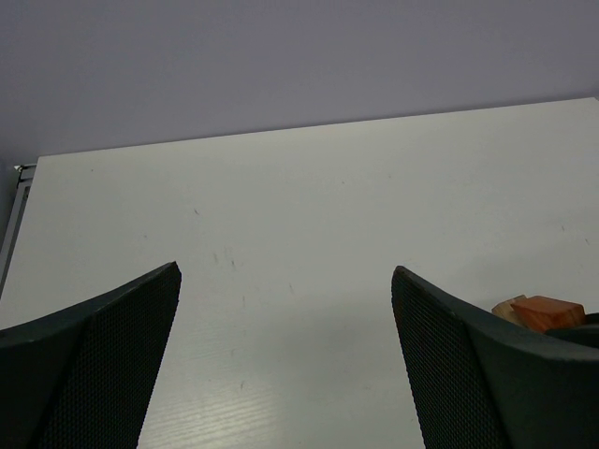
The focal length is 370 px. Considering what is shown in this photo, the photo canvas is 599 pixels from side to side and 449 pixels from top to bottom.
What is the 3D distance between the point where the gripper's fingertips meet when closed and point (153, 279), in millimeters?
50

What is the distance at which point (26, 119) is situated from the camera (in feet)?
1.88

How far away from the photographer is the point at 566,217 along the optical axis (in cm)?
58.0

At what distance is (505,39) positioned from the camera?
63.1cm

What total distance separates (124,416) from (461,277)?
1.622 feet

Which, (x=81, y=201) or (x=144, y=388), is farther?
(x=81, y=201)

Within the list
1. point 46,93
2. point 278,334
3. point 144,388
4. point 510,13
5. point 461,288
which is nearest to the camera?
point 144,388

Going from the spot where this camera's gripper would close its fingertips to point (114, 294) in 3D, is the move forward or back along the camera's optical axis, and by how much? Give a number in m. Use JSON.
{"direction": "back", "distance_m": 0.041}

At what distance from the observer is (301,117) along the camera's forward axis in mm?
678

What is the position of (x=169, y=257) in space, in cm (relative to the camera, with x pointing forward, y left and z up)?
(51.3, 18.0, -4.3)

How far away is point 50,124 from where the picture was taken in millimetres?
587

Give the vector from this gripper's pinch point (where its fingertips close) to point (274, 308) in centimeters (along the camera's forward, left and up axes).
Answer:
(32.6, 2.4, -8.8)

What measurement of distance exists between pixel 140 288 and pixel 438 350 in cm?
8.9

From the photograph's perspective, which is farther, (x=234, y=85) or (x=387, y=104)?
(x=387, y=104)

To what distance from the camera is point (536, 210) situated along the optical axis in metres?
0.59

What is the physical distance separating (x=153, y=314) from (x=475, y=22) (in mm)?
686

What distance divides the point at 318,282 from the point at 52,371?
434 millimetres

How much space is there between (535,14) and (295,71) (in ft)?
1.36

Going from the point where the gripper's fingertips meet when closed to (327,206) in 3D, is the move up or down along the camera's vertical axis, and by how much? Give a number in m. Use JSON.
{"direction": "up", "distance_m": 0.050}

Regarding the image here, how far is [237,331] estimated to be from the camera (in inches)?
17.92

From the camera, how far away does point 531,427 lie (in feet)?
0.20

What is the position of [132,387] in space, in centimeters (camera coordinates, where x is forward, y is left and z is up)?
(10.8, 4.9, -4.8)

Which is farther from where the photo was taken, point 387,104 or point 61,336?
point 387,104

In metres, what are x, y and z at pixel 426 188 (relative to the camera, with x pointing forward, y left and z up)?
(0.606, -0.212, 0.064)

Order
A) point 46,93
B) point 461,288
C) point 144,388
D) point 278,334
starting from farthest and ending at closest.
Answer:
point 46,93 > point 461,288 > point 278,334 > point 144,388

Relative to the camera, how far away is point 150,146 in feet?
2.11

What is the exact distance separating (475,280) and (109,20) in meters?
0.61
